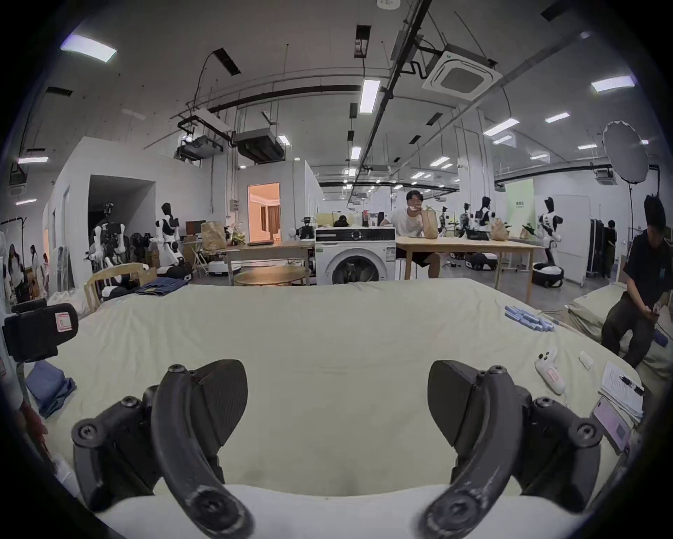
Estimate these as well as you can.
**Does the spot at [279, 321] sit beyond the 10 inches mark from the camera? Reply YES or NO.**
YES

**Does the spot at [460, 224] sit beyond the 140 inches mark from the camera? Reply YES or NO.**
YES

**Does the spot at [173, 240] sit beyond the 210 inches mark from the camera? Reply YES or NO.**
NO

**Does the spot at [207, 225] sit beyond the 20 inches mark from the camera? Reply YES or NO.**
YES

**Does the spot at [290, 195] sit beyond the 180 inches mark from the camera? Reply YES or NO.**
YES

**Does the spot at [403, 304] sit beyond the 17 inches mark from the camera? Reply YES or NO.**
YES

